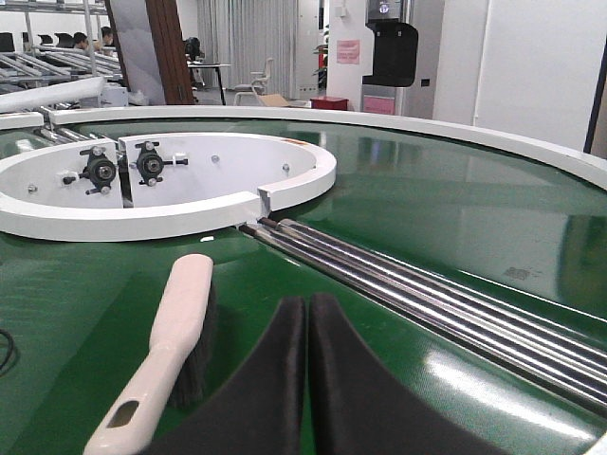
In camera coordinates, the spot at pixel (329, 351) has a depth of 4 in.
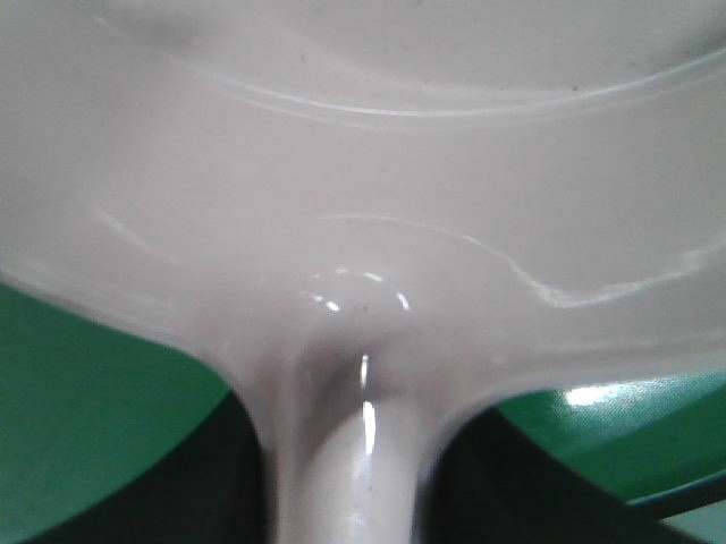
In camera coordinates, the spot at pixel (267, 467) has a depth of 3 in.
